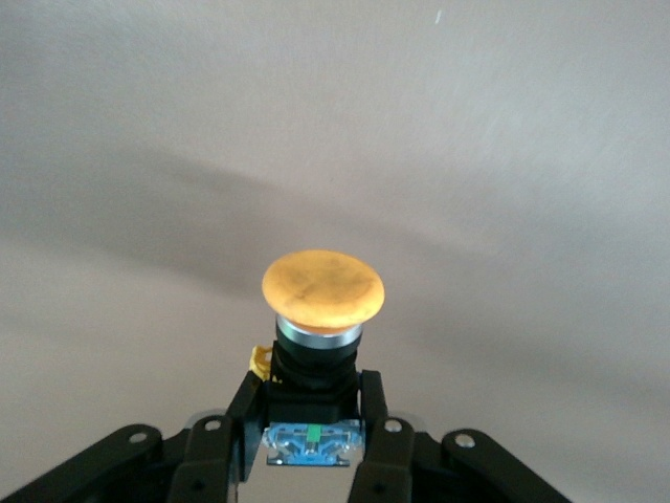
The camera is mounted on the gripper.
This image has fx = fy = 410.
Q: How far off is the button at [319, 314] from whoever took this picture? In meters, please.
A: From the lens, the button at [319, 314] is about 0.117 m away.
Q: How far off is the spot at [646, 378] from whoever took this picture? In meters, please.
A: From the lens, the spot at [646, 378] is about 0.330 m away.
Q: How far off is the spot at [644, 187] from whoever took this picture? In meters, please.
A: From the lens, the spot at [644, 187] is about 0.267 m away.
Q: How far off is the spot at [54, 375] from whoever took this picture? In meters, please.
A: From the lens, the spot at [54, 375] is about 0.301 m away.
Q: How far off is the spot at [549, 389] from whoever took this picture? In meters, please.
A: From the lens, the spot at [549, 389] is about 0.329 m away.
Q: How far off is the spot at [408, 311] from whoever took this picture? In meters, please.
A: From the lens, the spot at [408, 311] is about 0.295 m away.
